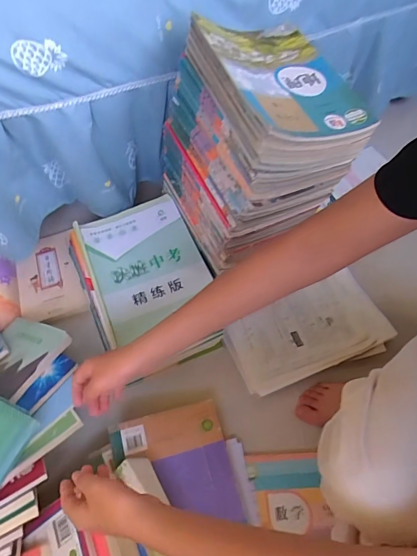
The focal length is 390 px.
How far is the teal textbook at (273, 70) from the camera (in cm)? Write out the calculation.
Opposite edges: (193, 17), (375, 126)
True size ≈ 29.9 cm
Size in pixels = sqrt((375 - 193)^2 + (126 - 17)^2) = 212 px
Distance = focal length * true size / size in pixels = 390 * 29.9 / 212 = 55.0 cm
